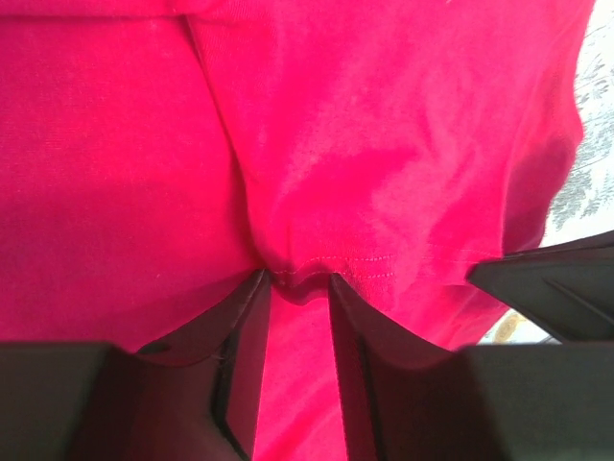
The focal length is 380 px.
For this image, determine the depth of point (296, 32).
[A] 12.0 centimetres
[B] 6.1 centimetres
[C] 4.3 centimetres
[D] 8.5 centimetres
[A] 12.0 centimetres
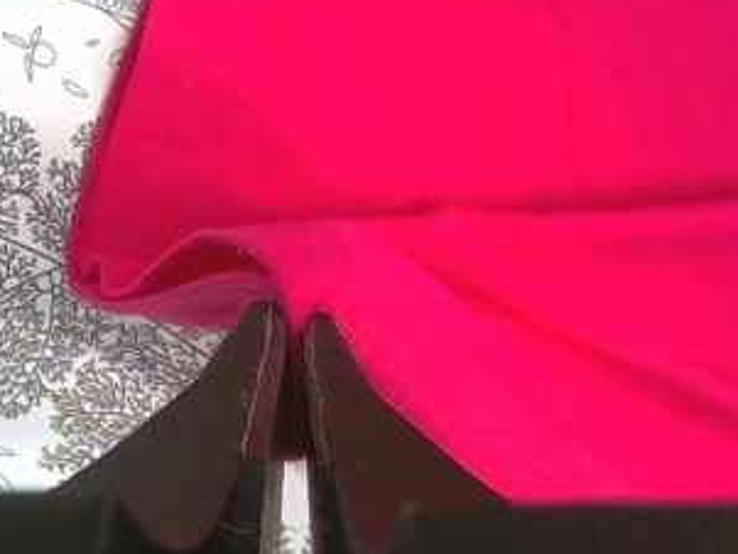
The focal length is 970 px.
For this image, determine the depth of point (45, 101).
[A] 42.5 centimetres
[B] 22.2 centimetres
[B] 22.2 centimetres
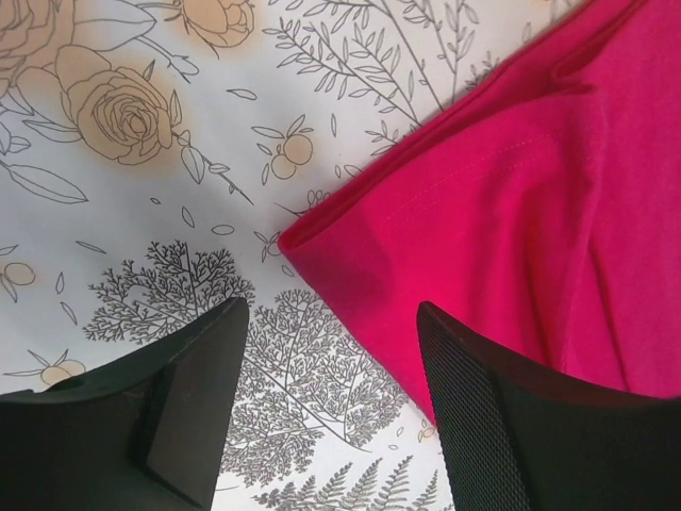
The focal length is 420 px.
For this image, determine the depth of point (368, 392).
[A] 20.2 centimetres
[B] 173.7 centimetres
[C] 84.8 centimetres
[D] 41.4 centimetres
[A] 20.2 centimetres
